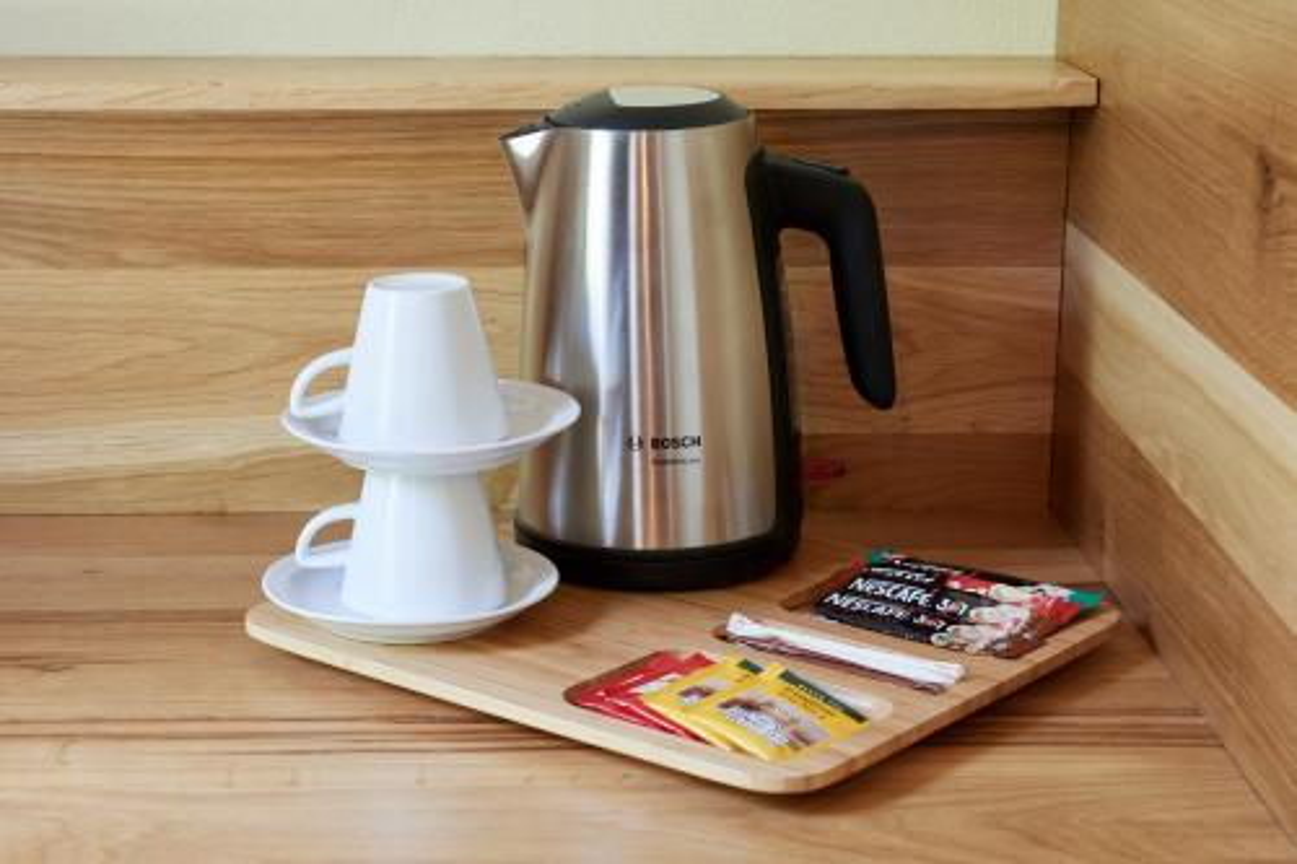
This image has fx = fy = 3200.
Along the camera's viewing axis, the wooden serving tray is 1.60 m out.
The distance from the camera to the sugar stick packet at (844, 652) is 1.55 m.
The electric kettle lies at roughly 1.61 m from the camera.
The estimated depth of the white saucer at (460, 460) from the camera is 1.54 m.
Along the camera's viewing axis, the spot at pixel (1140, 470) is 1.61 m out.
